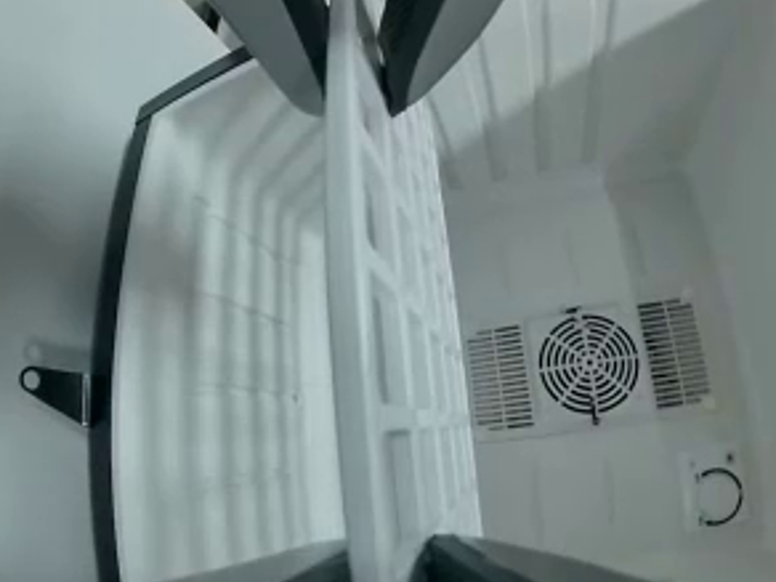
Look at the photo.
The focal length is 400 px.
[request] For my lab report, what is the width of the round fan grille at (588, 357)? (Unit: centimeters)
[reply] 8.2 centimeters
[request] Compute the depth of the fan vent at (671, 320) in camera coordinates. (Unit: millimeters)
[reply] 292 millimeters
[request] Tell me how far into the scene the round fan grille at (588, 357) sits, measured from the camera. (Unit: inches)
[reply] 12.2 inches
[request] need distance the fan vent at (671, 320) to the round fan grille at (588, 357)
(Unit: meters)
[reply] 0.077 meters
